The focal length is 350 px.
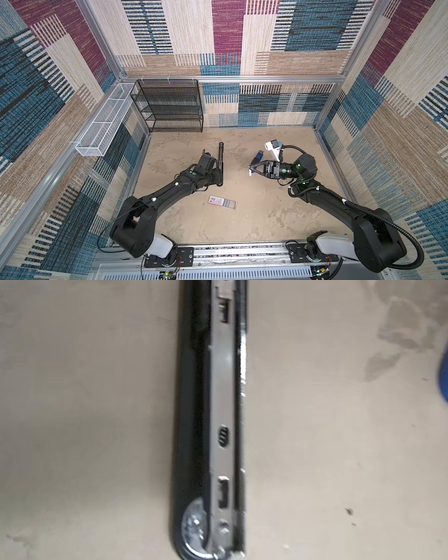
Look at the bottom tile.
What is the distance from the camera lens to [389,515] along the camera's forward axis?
0.215 m

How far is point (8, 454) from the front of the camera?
6.27 inches

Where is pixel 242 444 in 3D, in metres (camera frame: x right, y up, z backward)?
(0.008, -0.011, -0.162)

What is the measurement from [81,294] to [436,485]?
240mm

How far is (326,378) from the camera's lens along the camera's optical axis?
209mm

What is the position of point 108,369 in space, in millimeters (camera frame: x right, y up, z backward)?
(-56, 23, -174)

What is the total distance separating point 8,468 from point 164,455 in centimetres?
6.7

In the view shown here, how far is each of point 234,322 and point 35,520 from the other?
0.123 meters

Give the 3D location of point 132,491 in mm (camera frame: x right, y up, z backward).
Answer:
(-45, -32, -172)

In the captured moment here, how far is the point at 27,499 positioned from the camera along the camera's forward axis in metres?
0.160

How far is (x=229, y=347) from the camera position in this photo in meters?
0.163

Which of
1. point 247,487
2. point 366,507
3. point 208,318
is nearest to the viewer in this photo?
point 208,318

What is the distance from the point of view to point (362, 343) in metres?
0.219

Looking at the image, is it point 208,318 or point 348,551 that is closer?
point 208,318

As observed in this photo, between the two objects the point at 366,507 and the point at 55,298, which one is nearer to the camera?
the point at 55,298

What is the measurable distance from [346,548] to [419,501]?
0.063m

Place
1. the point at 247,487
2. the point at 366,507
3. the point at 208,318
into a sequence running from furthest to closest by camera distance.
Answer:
the point at 366,507, the point at 247,487, the point at 208,318

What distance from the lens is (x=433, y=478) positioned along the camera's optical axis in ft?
0.746

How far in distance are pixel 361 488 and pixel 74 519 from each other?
16.0 centimetres

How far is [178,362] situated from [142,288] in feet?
0.127

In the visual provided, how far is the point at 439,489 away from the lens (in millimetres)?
228

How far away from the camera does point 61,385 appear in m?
0.168

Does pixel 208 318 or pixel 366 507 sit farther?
pixel 366 507
